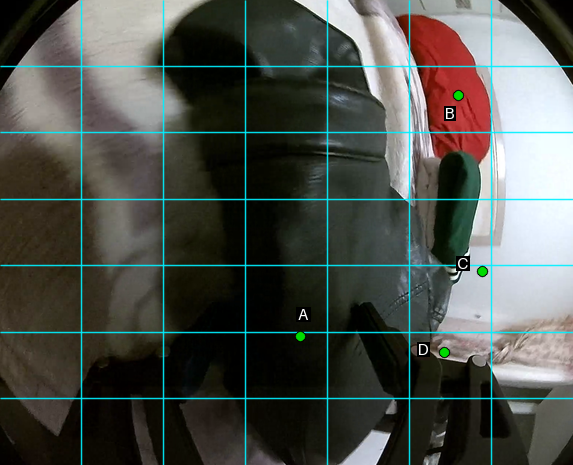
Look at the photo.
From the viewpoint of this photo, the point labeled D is 1.19 m away.
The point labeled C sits 1.38 m from the camera.
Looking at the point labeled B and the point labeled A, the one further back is the point labeled B.
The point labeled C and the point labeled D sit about 0.78 m from each other.
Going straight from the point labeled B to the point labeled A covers 1.30 m.
